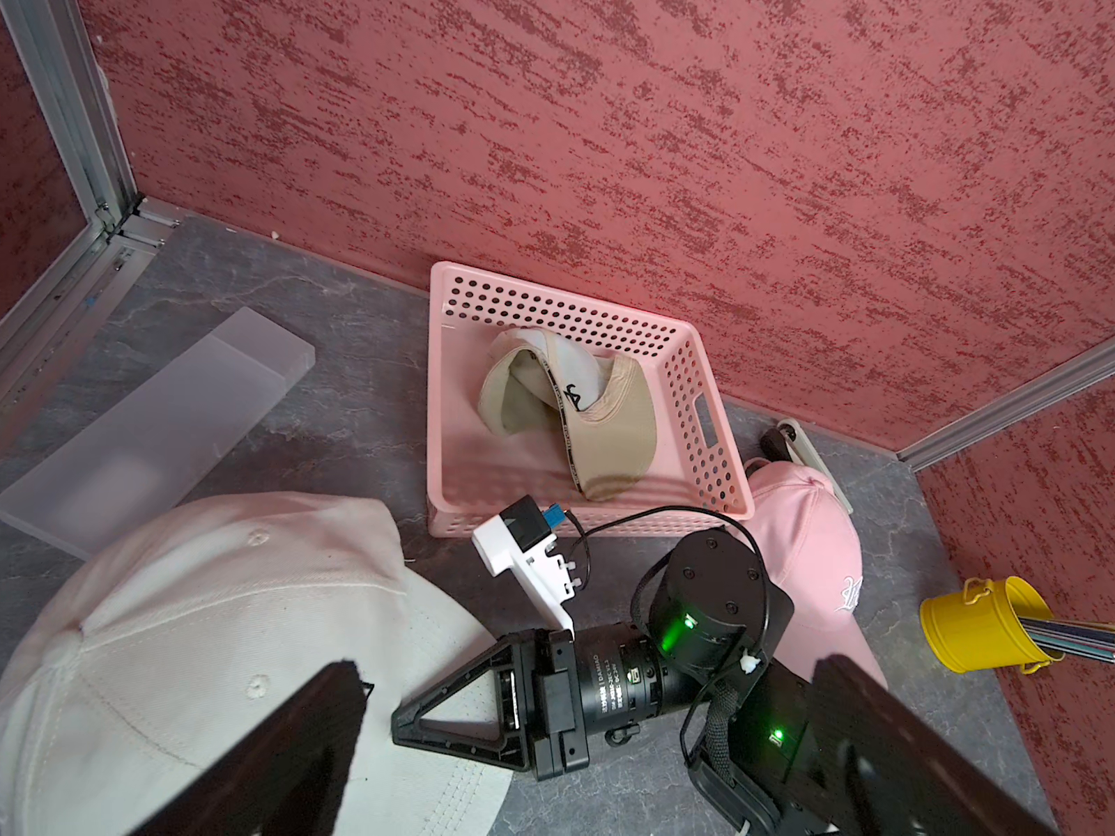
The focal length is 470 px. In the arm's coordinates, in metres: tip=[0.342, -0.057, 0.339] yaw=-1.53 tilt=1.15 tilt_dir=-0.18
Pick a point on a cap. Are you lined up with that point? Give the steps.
Cap: at (198, 638)
Going straight down, the gripper lands at: (383, 753)
Offset right in the image ≈ -0.109 m
Offset up in the image ≈ 0.037 m
Image right, in the arm's axes = (cos(yaw), sin(yaw)) = (cos(-1.53), sin(-1.53)) = (0.041, -0.999)
Image up, in the arm's axes = (-sin(yaw), cos(yaw)) = (0.999, 0.041)
Move = offset right × image right + offset up × image up = -0.109 × (0.041, -0.999) + 0.037 × (0.999, 0.041) = (0.032, 0.110) m
Target = tip + move = (0.342, -0.057) + (0.032, 0.110) = (0.374, 0.053) m
Length of the move = √(0.032² + 0.110²) = 0.115 m
Lined up (within 0.02 m)? 0.115 ≥ 0.02, so no
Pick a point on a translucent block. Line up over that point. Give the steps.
Translucent block: at (155, 426)
Going straight down, the gripper lands at: (383, 753)
Offset right in the image ≈ -0.209 m
Offset up in the image ≈ 0.185 m
Image right, in the arm's axes = (cos(yaw), sin(yaw)) = (cos(-1.53), sin(-1.53)) = (0.041, -0.999)
Image up, in the arm's axes = (-sin(yaw), cos(yaw)) = (0.999, 0.041)
Move = offset right × image right + offset up × image up = -0.209 × (0.041, -0.999) + 0.185 × (0.999, 0.041) = (0.176, 0.216) m
Target = tip + move = (0.342, -0.057) + (0.176, 0.216) = (0.518, 0.159) m
Length of the move = √(0.176² + 0.216²) = 0.279 m
Lined up before the move (within 0.02 m)? 0.279 ≥ 0.02, so no
